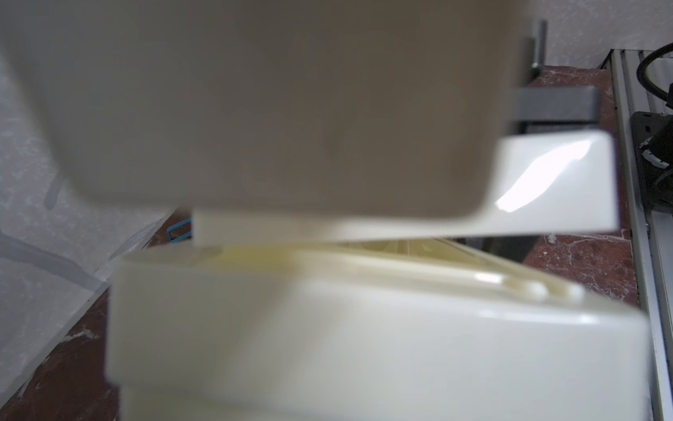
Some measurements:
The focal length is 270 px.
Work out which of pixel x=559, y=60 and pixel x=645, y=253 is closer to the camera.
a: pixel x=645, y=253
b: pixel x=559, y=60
a
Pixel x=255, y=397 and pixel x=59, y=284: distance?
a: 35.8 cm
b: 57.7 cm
b
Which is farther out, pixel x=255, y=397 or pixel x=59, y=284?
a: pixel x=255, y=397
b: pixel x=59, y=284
b
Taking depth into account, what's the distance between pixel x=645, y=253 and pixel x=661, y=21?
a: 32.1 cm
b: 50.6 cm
b
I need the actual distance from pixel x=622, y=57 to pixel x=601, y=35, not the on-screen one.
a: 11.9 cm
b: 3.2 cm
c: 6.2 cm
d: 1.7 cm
c
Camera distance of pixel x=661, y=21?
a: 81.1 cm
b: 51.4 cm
b
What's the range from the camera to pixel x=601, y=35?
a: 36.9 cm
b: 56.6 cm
b
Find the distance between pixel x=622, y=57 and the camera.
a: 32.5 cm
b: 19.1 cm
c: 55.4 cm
c
